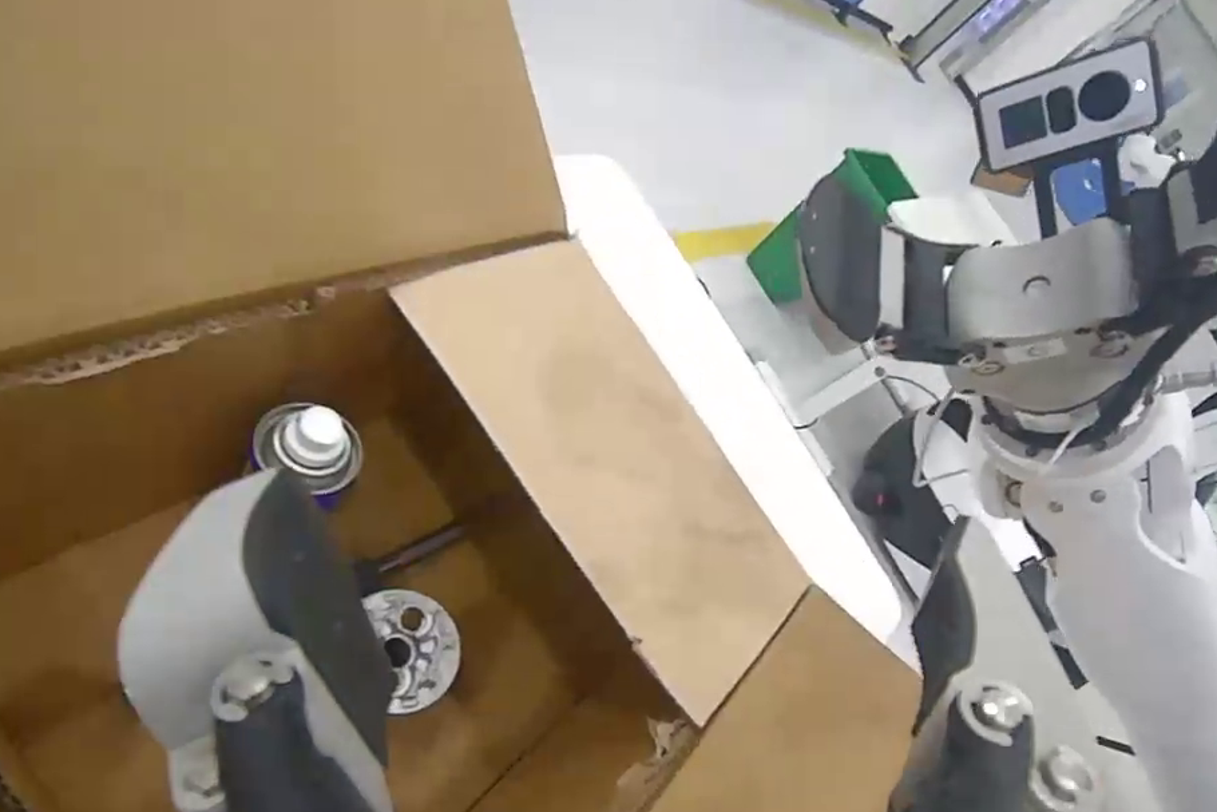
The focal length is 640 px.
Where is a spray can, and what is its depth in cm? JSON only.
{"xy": [301, 438], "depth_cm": 26.1}
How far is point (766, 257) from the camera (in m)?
2.094
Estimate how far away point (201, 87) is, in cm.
20.5
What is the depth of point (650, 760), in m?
0.257
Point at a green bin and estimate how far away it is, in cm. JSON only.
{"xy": [877, 173], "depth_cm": 187.7}
